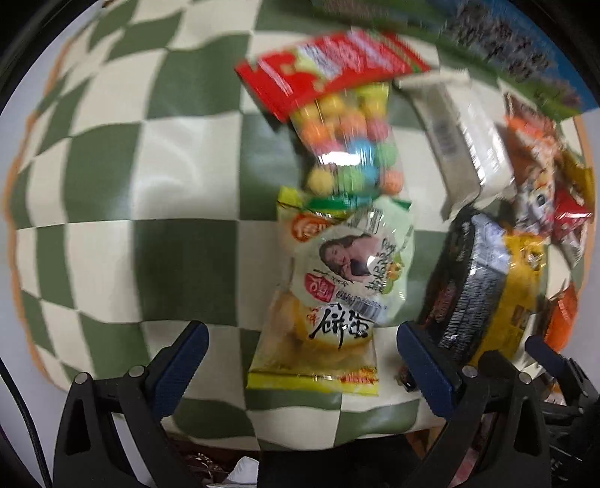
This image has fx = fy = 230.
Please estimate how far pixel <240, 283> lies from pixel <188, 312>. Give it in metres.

0.047 m

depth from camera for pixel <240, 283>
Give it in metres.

0.150 m

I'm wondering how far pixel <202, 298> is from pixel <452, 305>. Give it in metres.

0.175 m

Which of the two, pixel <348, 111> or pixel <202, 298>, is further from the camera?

Pixel <202, 298>

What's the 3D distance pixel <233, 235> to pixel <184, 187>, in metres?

0.051 m

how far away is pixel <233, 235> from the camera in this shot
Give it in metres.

0.148 m

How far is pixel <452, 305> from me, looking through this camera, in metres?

0.132 m

